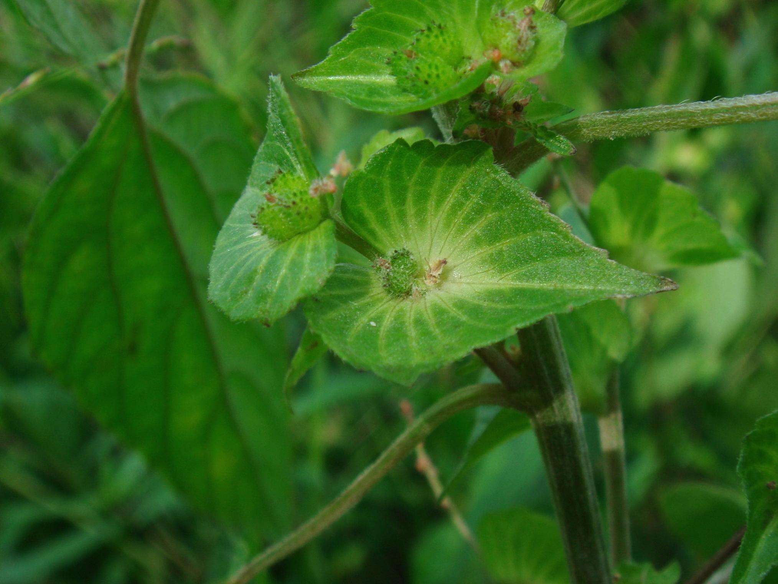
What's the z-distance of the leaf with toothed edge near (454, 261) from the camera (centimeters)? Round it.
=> Approximately 6 cm
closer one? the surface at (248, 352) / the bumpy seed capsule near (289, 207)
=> The bumpy seed capsule near (289, 207)
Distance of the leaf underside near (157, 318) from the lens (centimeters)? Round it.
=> Approximately 10 cm
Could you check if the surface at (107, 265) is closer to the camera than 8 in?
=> Yes
